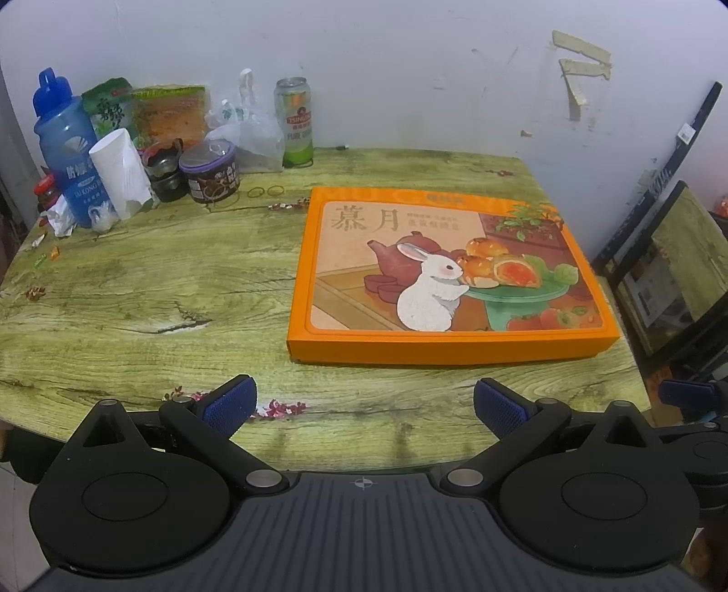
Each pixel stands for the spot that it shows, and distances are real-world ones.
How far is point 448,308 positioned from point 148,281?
0.416 meters

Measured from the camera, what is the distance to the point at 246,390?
0.415 ft

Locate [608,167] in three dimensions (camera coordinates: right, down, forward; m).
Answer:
(0.641, -0.344, 0.681)

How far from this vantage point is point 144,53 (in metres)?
0.408

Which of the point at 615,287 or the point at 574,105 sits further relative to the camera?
the point at 615,287

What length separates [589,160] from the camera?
0.669 m

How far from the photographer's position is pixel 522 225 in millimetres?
448

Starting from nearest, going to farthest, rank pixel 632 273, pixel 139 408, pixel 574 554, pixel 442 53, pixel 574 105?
pixel 574 554
pixel 139 408
pixel 442 53
pixel 574 105
pixel 632 273

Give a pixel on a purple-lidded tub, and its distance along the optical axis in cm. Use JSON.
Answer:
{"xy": [210, 171], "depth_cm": 48.8}

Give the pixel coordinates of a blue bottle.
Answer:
[64, 146]

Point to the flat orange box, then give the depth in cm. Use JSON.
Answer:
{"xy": [451, 273], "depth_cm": 38.5}

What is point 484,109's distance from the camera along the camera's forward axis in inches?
23.08

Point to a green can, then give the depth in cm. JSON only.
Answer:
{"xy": [295, 121], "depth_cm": 53.0}

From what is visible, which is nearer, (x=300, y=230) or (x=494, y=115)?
(x=300, y=230)

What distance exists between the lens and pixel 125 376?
1.119 feet

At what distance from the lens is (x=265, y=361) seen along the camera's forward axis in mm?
369

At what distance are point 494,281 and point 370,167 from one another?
13.84 inches

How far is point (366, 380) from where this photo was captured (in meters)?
0.362

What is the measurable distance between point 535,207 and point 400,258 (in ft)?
0.846

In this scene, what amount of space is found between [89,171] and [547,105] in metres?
0.900

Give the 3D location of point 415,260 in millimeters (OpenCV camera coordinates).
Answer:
(59, -44, 393)

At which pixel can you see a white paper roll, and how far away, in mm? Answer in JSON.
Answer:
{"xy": [121, 173], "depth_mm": 451}

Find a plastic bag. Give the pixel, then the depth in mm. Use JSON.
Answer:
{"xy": [248, 132], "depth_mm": 499}
